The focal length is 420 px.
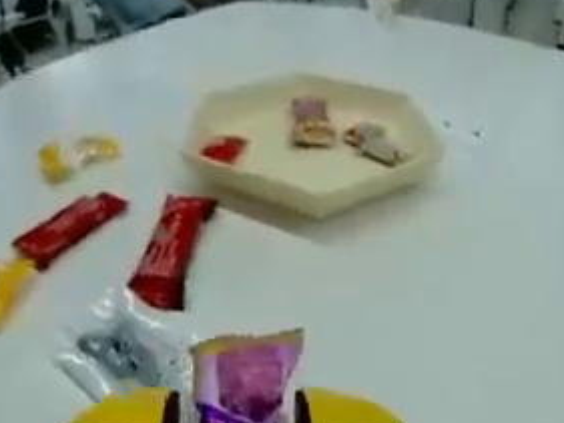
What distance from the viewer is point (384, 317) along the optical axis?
220mm

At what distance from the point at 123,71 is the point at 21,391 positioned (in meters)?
0.527

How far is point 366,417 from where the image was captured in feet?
0.289

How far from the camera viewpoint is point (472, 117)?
0.428m

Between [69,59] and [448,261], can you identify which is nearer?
[448,261]

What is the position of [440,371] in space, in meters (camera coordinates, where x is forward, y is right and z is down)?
(0.190, 0.079, 0.079)

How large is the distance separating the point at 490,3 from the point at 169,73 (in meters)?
1.938

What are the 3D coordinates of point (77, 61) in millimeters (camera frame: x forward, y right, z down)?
(676, -369, -275)

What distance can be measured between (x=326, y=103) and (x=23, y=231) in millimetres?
306

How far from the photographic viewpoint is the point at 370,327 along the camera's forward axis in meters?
0.214

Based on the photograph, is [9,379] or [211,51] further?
[211,51]

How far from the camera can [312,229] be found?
0.280 meters

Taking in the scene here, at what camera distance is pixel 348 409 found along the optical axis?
0.301 ft

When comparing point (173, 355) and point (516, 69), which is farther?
point (516, 69)

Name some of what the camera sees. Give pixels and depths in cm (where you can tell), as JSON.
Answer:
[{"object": "clear bag", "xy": [113, 349]}, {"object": "tray", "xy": [225, 121], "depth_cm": 39.4}, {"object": "red bars", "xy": [171, 251], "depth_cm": 24.3}]

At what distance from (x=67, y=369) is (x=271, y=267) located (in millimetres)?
130

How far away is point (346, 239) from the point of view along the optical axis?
272 mm

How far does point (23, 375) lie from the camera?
181 millimetres
